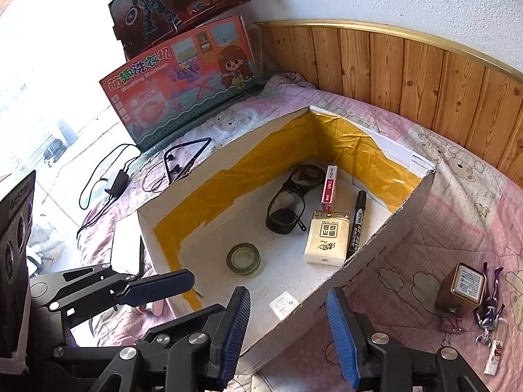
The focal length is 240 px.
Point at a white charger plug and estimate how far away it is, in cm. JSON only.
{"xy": [283, 305], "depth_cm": 26.4}
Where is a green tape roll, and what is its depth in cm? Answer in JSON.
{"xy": [244, 259], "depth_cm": 33.0}
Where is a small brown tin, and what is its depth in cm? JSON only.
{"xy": [461, 290], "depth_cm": 21.4}
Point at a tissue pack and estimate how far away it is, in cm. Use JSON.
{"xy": [327, 237], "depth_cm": 30.8}
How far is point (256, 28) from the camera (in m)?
0.567
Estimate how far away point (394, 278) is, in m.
0.286
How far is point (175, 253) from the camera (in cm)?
33.0
